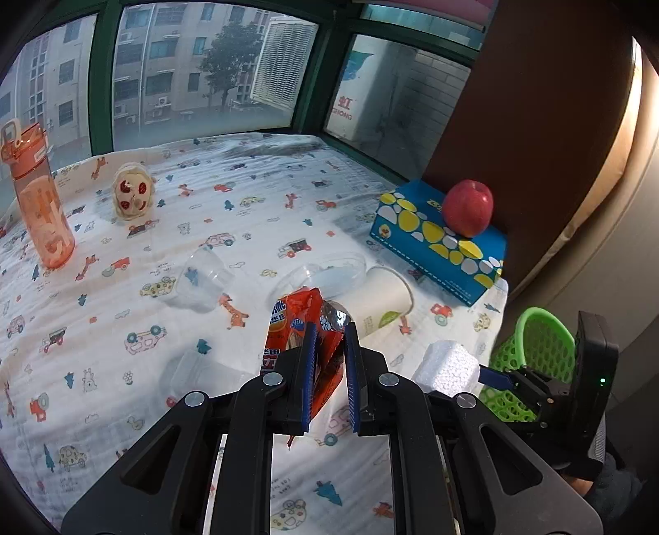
<question>Who's closer to the camera, the small toy @ column 132, row 194 or the spot at column 341, row 220?</question>
<answer>the small toy @ column 132, row 194</answer>
<question>Check which of the spot at column 329, row 373 and the apple @ column 468, row 208 is farther from the camera.</question>
<answer>the apple @ column 468, row 208</answer>
<question>What's the distance between the small toy @ column 132, row 194 and the spot at column 341, row 220?</question>
<answer>0.359 metres</answer>
<question>From this vantage point, how far off is the blue box @ column 437, row 243?</question>
<answer>0.352 metres</answer>
<question>Can you measure the apple @ column 468, row 208 to the blue box @ column 437, row 243?</question>
<answer>0.071 metres</answer>
<question>what depth is the spot at column 151, row 162 at</question>
<answer>0.426 metres</answer>
